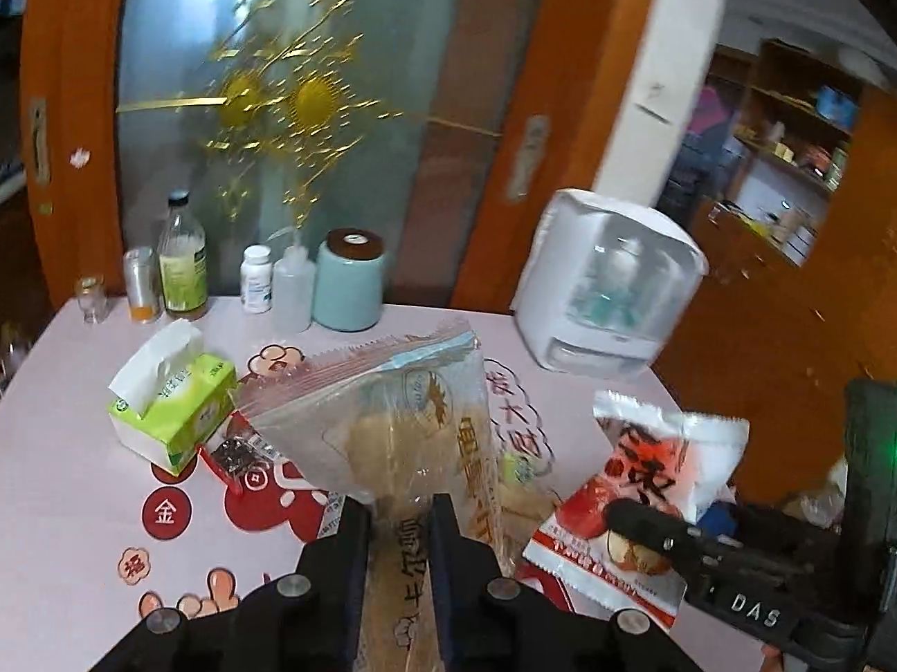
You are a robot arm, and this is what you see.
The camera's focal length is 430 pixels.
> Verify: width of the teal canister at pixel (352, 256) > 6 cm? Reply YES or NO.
YES
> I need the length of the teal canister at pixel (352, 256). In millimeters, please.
Probably 155 mm.
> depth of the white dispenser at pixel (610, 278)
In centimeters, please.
Roughly 59.0 cm from the viewpoint.
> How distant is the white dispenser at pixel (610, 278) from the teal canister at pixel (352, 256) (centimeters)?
roughly 40.1 cm
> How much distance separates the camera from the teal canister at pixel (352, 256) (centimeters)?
Around 57.5 cm.
